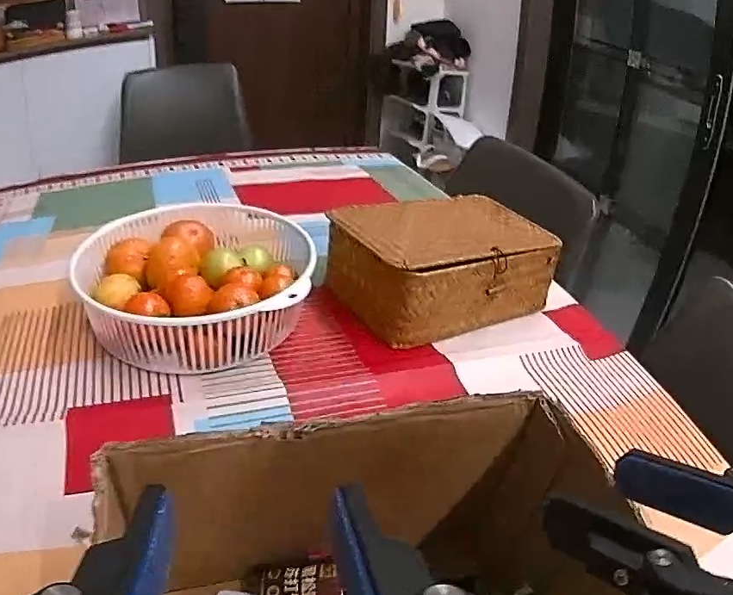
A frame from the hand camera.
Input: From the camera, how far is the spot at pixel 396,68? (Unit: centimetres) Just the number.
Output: 218.2
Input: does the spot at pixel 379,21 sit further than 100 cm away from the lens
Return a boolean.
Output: true
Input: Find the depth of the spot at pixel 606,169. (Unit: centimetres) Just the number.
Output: 164.7
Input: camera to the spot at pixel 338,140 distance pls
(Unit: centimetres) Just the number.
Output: 253.7
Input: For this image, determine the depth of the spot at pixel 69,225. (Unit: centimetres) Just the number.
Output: 73.8
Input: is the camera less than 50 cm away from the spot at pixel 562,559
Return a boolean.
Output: true
